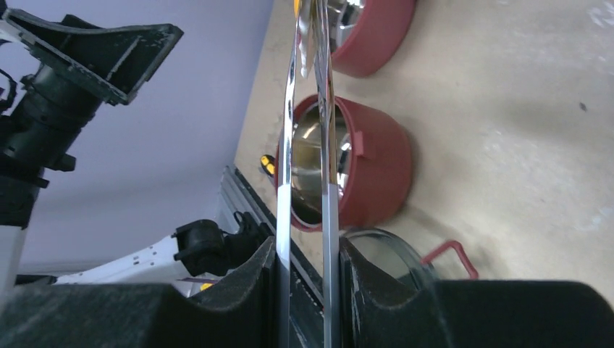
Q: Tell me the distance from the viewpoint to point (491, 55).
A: 27.4 cm
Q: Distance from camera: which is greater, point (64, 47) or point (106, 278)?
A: point (106, 278)
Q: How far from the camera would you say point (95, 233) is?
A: 73.8 cm
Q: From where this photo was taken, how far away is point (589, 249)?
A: 20.8 cm
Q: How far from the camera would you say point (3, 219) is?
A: 34.2 cm
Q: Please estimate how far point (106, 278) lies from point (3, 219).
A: 17.6 cm
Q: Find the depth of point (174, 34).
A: 29.3 cm
